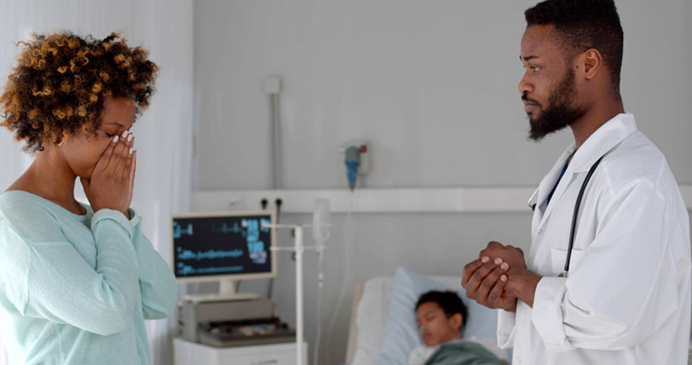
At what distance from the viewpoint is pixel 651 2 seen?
3.51 meters

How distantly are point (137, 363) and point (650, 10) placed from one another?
2.97 meters

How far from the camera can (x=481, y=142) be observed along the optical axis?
3.59 m

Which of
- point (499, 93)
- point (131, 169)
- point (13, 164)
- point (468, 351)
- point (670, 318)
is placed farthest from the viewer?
point (499, 93)

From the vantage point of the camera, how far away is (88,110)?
1.35 m

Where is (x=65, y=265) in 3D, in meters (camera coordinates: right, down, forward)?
(-0.45, 0.13, 1.24)

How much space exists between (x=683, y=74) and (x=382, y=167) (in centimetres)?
142

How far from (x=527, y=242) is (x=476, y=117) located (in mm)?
620

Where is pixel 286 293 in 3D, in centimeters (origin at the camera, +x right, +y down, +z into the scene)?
(-28, 52, 367)

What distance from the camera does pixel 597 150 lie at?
1278 mm

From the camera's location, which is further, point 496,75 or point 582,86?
point 496,75

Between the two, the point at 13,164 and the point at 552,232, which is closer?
the point at 552,232

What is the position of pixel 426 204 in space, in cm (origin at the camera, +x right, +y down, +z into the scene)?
(37, 10, 357)

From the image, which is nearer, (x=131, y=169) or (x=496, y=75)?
(x=131, y=169)

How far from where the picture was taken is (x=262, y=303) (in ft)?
10.8

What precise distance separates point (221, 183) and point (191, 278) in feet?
2.18

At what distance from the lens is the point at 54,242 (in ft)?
4.10

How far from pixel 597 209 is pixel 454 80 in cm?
246

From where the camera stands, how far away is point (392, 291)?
3.33m

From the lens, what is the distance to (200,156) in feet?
12.3

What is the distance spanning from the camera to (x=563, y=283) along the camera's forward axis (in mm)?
1197

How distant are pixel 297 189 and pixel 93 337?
7.84 feet

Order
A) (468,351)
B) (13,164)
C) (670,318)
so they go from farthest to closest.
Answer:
1. (468,351)
2. (13,164)
3. (670,318)
